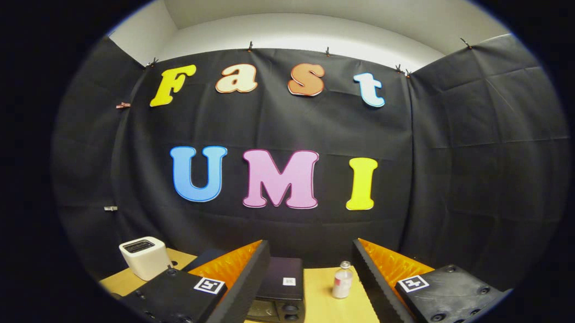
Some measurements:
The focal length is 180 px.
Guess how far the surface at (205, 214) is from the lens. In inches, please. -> 31.8
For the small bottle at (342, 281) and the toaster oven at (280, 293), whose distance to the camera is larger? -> small bottle
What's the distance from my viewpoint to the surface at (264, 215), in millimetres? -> 815
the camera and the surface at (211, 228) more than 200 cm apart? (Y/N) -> N
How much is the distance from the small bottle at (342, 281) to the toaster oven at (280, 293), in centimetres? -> 23.3
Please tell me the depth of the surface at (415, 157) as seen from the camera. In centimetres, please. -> 87.7
